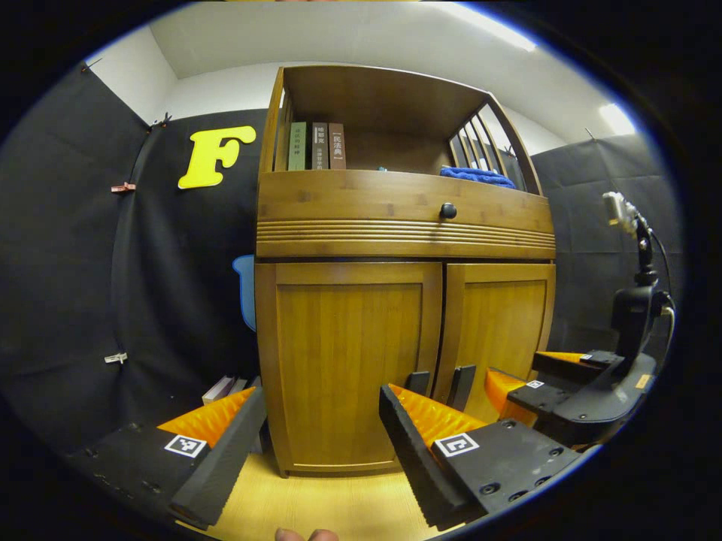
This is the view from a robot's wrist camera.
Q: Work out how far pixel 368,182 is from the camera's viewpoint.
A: 35.3 cm
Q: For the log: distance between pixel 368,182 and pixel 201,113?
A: 107.1 cm
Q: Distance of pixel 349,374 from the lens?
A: 34.8 cm
